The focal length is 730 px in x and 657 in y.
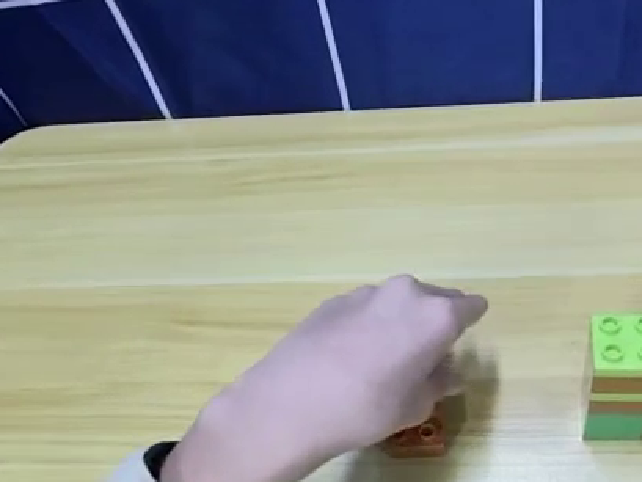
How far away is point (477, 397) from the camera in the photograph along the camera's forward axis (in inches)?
16.42

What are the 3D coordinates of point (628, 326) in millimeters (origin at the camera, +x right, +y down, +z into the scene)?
(140, 43, 315)

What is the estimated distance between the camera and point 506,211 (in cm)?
48.0

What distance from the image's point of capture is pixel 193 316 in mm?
494

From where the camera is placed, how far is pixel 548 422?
395 mm

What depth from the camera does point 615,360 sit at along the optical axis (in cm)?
30.6

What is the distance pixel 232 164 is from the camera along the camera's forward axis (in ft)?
1.905

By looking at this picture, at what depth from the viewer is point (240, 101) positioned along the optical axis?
629 mm

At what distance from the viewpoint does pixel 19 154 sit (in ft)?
2.185

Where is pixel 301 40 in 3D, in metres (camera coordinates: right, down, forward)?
(-0.012, -0.168, 0.584)

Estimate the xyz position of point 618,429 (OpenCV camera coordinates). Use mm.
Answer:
(155, 110, 358)

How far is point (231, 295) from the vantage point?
1.629 feet
